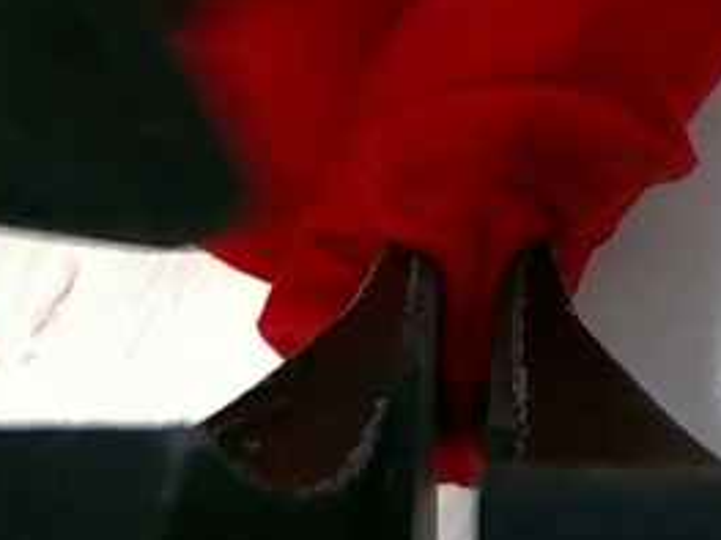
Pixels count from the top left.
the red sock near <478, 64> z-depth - 5 inches
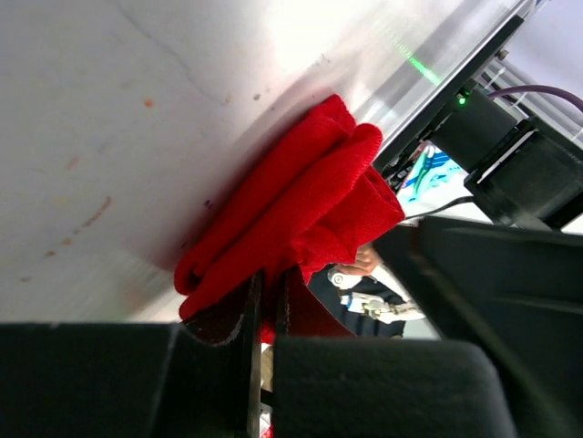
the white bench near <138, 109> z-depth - 2 inches
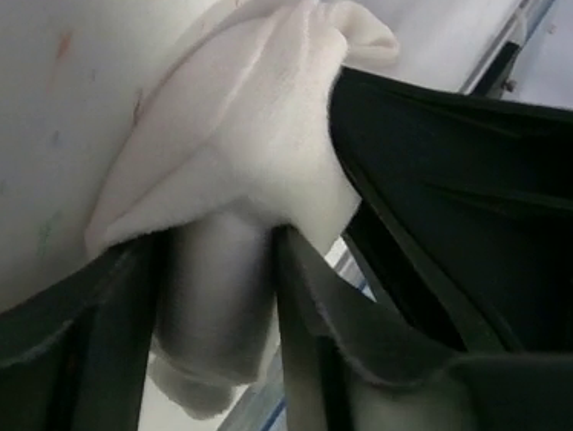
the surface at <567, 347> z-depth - 6 inches
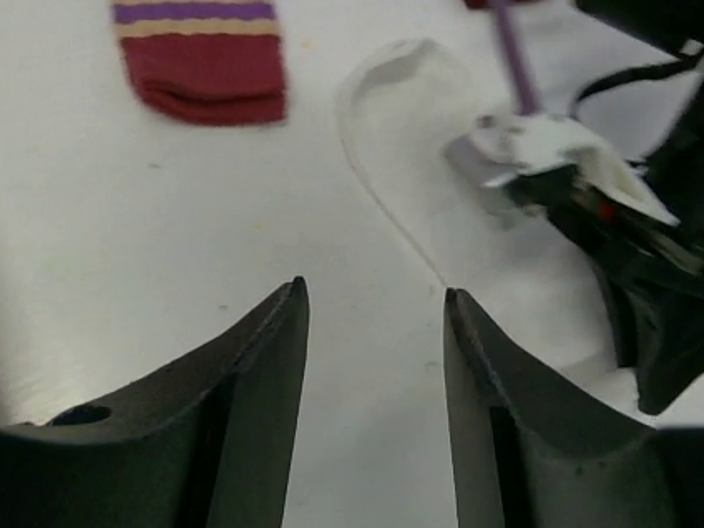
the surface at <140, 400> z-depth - 3 inches
